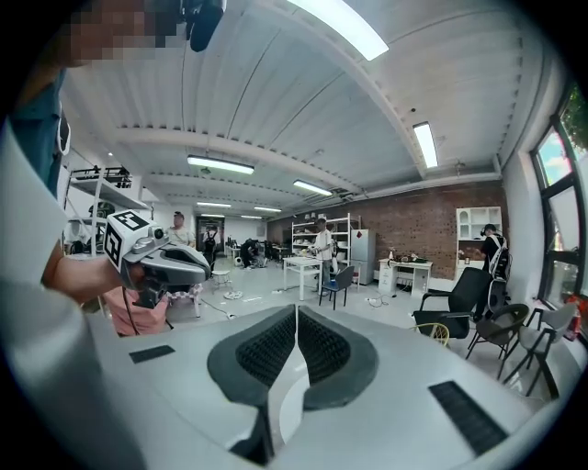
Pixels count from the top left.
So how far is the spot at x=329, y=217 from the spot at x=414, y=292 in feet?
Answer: 13.3
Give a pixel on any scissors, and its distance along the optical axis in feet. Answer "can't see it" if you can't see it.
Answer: can't see it
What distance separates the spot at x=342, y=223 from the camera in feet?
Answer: 16.7
